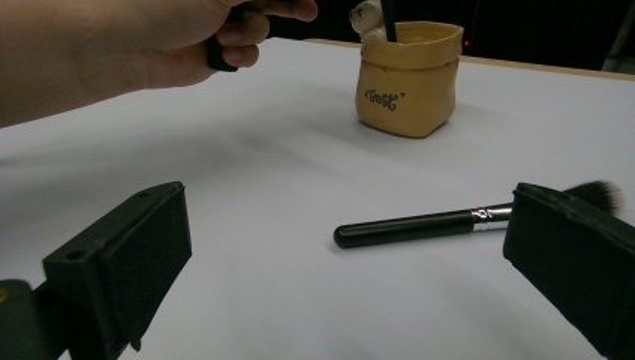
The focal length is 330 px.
(1) Width of the cup please.
A. 0.055 m
B. 0.077 m
Solution: B.
(2) How far is the black brush from me, looking through this camera?
A. 0.308 m
B. 0.174 m
Solution: B.
